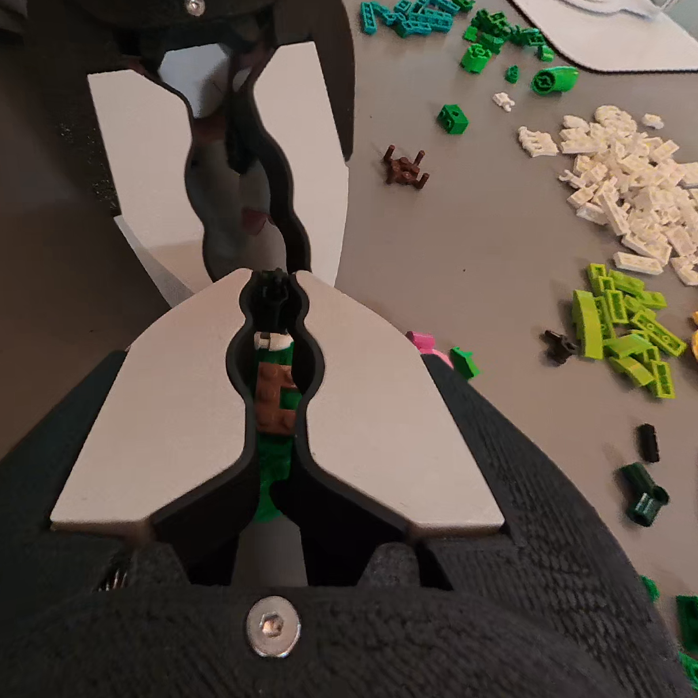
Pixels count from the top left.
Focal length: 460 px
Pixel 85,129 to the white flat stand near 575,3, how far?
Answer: Just about 44.3 cm.
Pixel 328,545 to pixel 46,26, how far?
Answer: Just about 14.7 cm.
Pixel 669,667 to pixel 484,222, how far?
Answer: Just about 21.7 cm.
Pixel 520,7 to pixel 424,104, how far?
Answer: Just about 18.2 cm.
